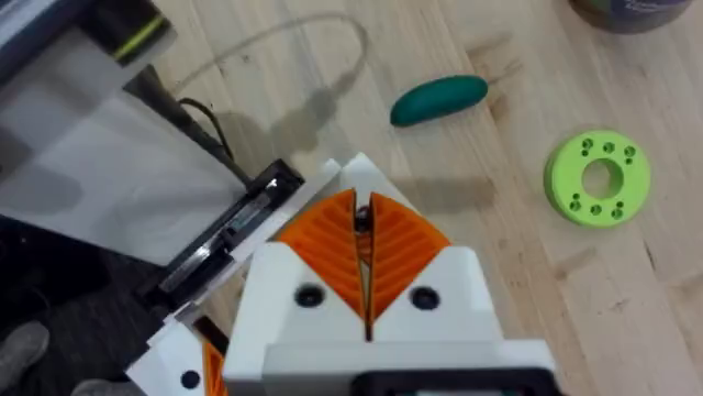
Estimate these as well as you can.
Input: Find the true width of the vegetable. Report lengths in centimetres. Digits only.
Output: 3.3
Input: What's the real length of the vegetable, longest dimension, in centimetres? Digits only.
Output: 9.0
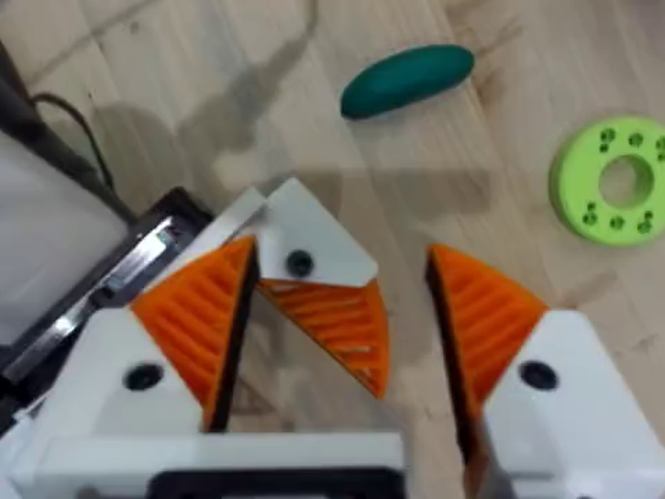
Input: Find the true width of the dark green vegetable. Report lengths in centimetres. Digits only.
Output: 3.4
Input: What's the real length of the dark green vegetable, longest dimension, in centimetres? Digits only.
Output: 9.1
